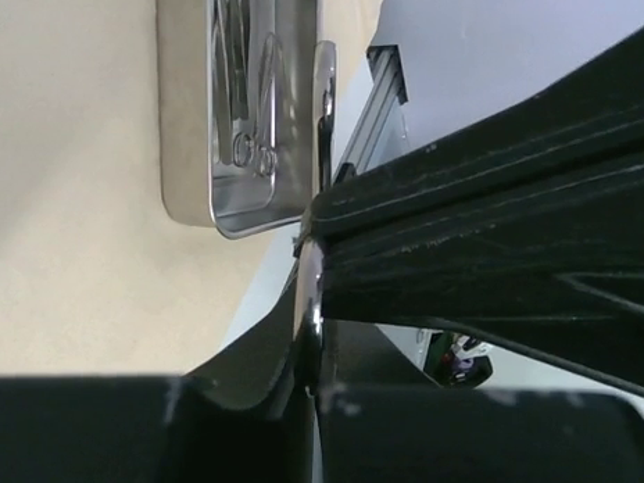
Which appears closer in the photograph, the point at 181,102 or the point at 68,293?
the point at 68,293

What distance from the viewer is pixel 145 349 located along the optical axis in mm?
365

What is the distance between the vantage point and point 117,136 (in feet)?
1.071

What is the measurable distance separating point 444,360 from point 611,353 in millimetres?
1489

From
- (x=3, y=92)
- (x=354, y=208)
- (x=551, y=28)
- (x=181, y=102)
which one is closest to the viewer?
(x=354, y=208)

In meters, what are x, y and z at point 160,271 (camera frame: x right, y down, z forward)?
(-0.108, 0.020, 0.371)

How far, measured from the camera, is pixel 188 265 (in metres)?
0.396

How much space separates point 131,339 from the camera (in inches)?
13.86

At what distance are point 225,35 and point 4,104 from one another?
7.30 inches

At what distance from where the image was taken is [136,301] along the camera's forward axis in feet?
1.161

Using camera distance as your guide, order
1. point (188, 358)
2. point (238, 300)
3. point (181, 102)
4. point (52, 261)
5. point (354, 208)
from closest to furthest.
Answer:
point (354, 208), point (52, 261), point (181, 102), point (188, 358), point (238, 300)

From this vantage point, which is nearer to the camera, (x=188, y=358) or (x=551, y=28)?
(x=188, y=358)

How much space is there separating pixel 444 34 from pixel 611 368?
68.4 centimetres

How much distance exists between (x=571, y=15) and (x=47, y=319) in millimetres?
639

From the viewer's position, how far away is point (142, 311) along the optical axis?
359mm

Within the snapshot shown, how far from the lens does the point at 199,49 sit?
1.079 feet

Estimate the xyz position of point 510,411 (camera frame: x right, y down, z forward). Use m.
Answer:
(0.011, 0.010, 0.032)

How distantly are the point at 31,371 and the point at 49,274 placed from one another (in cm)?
5.0

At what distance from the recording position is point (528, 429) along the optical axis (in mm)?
31

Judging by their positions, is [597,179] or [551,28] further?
[551,28]

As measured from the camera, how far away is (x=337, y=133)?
61.4cm

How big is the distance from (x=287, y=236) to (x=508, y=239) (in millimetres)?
454

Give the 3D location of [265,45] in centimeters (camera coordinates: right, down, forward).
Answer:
(-4.7, -16.5, 45.4)
